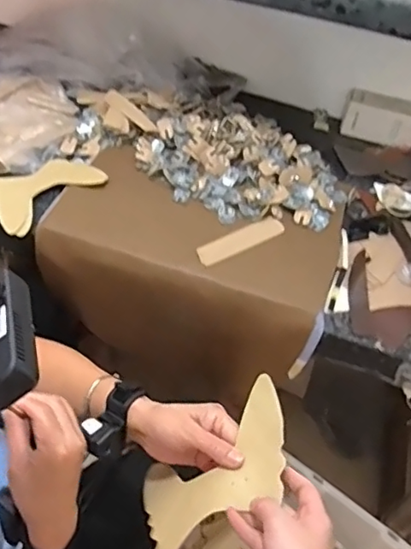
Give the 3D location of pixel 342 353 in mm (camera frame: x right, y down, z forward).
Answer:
(224, 130, 924)

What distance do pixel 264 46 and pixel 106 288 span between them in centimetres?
68.6

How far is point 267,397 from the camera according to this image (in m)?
0.579

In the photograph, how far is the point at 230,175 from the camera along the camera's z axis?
1.083 metres

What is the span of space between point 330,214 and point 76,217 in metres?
0.473

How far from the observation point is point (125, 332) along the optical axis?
1.116 metres

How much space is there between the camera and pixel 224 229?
1002mm

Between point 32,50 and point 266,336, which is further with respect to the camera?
point 32,50

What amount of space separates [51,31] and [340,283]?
0.860 m

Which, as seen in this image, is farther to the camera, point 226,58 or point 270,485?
point 226,58

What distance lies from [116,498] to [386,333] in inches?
19.68

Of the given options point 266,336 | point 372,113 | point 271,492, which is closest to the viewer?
point 271,492

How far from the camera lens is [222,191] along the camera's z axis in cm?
105.7

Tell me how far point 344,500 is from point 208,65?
97.9 cm

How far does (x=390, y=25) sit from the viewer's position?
83.9cm

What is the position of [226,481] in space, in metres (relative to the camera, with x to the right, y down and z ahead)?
(0.020, 0.207, 0.560)

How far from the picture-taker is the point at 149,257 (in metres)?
0.979

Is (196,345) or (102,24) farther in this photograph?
(102,24)

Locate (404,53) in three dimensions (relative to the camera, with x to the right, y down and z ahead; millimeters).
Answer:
(425, -473, 1192)

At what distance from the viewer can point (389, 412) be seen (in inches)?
60.59

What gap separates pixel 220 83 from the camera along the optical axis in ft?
4.160

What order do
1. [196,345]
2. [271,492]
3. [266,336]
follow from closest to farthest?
[271,492]
[266,336]
[196,345]

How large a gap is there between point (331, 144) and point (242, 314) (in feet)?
1.606
